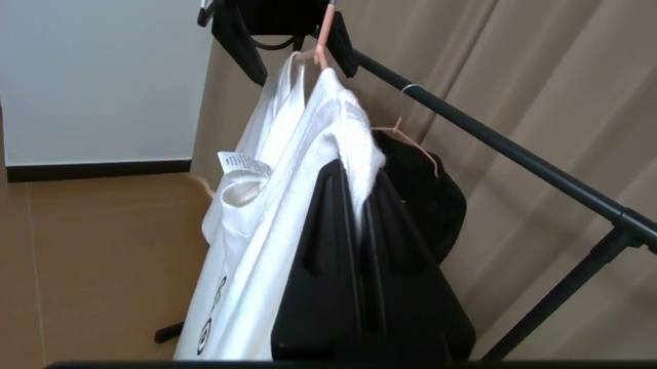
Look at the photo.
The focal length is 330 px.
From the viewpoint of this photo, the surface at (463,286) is 80 centimeters away.
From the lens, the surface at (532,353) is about 72 centimeters away.
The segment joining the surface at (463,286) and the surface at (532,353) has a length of 19 centimeters.
